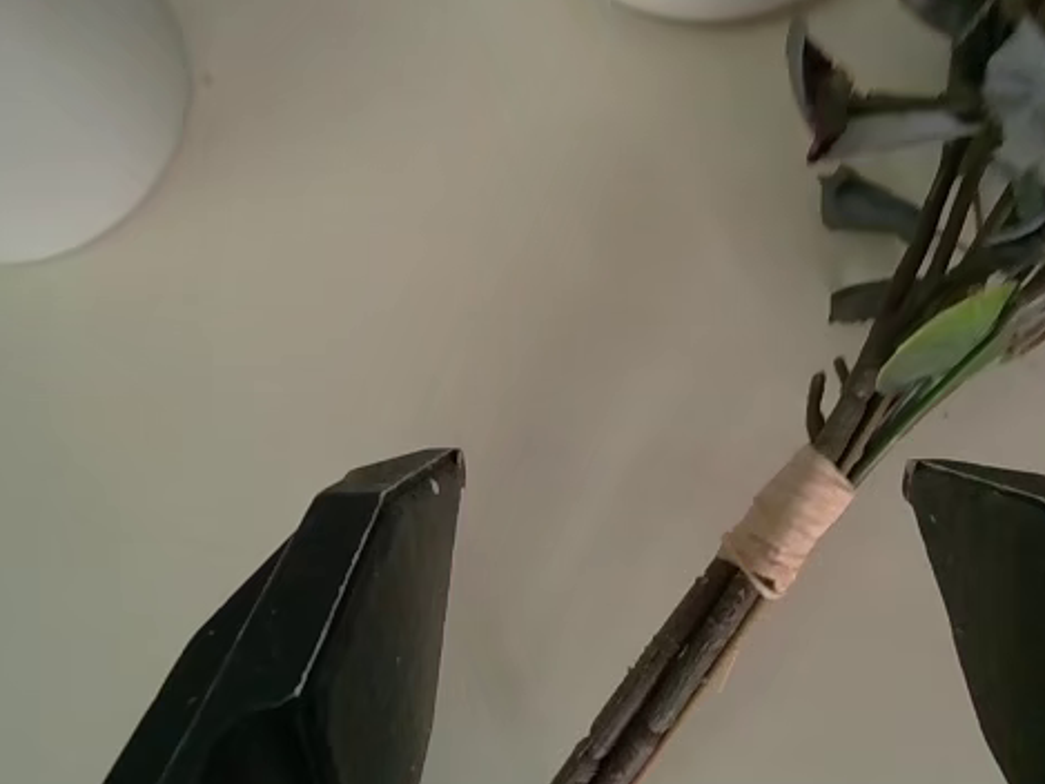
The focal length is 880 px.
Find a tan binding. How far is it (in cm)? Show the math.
Pixel: (785, 522)
Opposite edges: (744, 575), (834, 467)
Size in the image = √((834 − 744)² + (575 − 467)²) = 141 px
Physical size ≈ 2.3 cm
Distance from the camera = focal length × physical size ÷ size in the image = 880 × 2.3 ÷ 141 = 14.4 cm
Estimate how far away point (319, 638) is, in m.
0.063
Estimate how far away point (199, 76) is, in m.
0.213
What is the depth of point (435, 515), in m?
0.089
